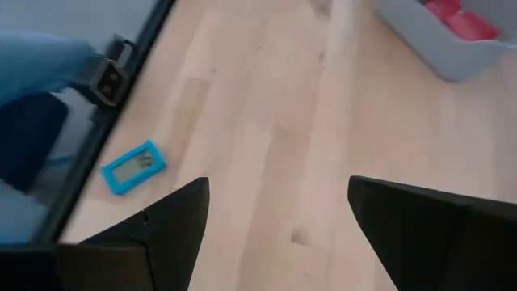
Relative to where the hand is now, is the grey bin near [456, 57] left or right?
Options: right | left
Answer: right
would 0.2 m of forward travel leave the gripper short of the grey bin near [456, 57]
Options: Yes | No
Answer: Yes
